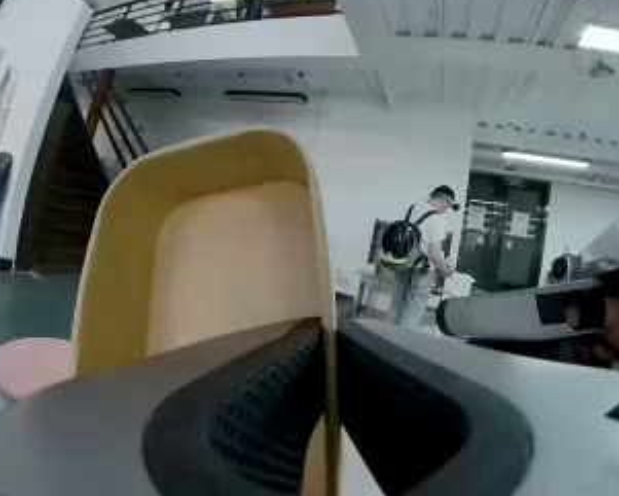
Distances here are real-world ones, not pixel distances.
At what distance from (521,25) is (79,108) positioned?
17.888ft

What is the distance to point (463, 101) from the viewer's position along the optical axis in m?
3.098

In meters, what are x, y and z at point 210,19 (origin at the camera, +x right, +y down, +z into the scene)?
(-1.347, -2.880, 3.228)

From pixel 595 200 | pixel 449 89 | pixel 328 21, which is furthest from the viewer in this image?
pixel 595 200

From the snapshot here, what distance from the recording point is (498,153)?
3.960m

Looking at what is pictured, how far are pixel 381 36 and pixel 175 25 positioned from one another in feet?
10.146

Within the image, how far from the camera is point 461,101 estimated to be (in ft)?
10.200

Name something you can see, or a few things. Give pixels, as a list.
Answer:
- container (196, 260)

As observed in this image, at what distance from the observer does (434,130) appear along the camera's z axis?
3295mm

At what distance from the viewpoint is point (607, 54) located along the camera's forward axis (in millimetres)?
1362

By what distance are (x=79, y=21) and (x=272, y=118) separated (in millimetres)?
2738

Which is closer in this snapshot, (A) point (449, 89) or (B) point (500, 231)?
(A) point (449, 89)

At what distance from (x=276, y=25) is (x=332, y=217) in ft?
7.373

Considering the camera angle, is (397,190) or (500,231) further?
(500,231)

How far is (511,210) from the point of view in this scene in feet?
16.755

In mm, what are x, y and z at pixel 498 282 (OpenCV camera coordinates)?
(3414, 771, 5252)

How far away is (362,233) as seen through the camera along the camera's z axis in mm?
3606

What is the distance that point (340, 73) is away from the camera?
10.240ft
